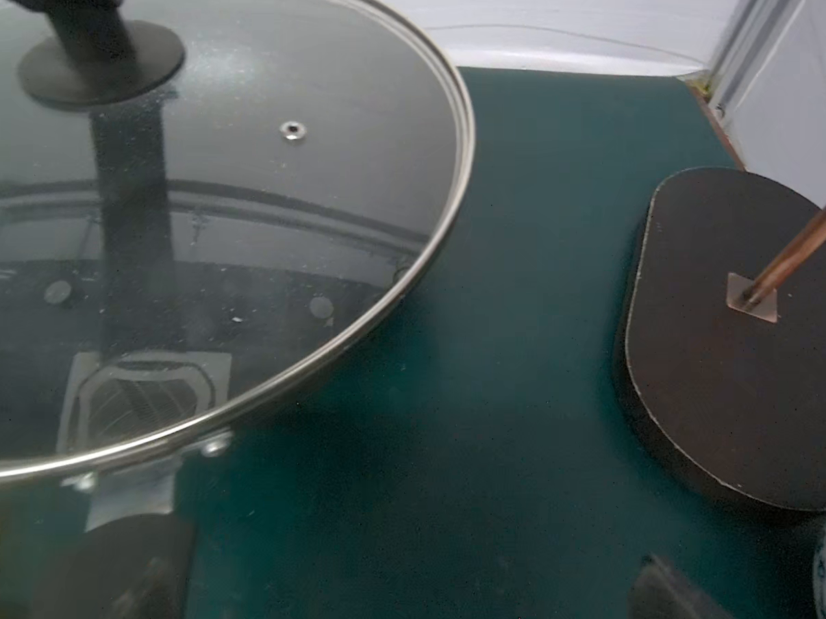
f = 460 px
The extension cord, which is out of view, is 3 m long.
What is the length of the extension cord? The extension cord is 3 m long.
Depth of the spot at [737, 383] from the viewer? Roughly is fine. ~22 centimeters
Looking at this frame, should the TCP go left to align with the spot at [737, 383]? Reply YES or NO. NO
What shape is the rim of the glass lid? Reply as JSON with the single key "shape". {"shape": "round"}
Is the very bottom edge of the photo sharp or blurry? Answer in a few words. Blurry, out of focus
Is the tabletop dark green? Yes, the tabletop is dark green.
